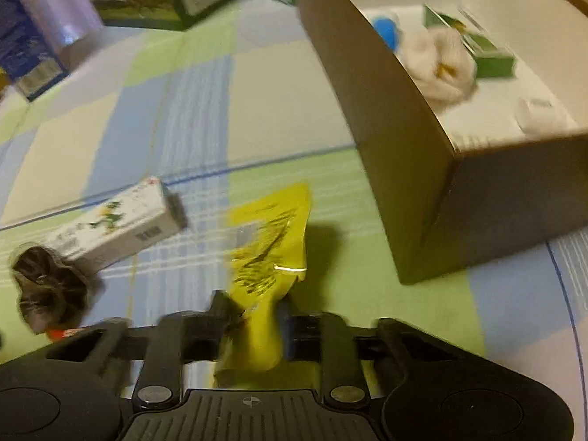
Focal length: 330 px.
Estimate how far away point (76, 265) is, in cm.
22.7
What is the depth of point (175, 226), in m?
0.24
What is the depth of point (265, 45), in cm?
34.6
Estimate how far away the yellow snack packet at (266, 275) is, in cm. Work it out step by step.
Actual size ≈ 3.2 cm
Endpoints: (231, 273), (302, 279)
Size in the image = √((302 - 231)² + (279 - 273)²) = 71 px
Distance = focal length · actual size / size in the image = 330 · 3.2 / 71 = 14.9 cm
